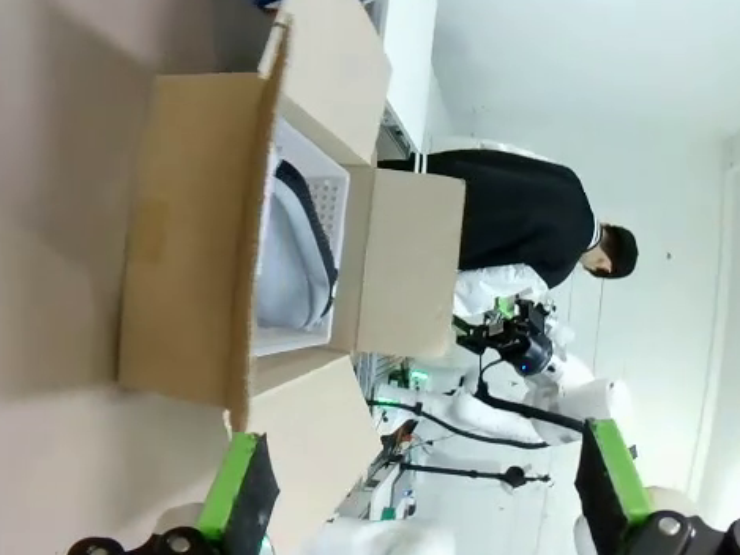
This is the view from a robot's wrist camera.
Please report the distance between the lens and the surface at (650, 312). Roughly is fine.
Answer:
~3.5m.
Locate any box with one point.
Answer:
(193, 242)
